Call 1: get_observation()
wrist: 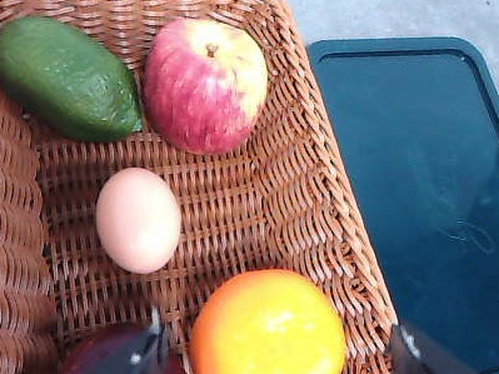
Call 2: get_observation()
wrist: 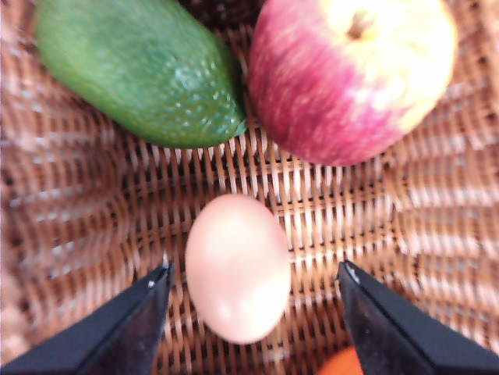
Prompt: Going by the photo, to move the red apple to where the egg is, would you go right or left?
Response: left

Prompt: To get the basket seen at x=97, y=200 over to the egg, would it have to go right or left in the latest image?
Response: right

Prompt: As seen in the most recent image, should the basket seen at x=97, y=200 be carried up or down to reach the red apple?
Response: up

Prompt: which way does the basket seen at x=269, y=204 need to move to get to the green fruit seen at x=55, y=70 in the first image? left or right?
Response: left

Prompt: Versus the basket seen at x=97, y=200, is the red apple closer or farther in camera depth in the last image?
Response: closer

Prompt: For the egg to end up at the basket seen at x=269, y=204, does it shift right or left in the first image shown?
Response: right

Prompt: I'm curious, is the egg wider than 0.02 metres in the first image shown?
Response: yes

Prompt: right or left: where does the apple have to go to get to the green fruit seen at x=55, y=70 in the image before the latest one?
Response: left

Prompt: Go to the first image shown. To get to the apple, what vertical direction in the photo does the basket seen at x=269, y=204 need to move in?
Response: up

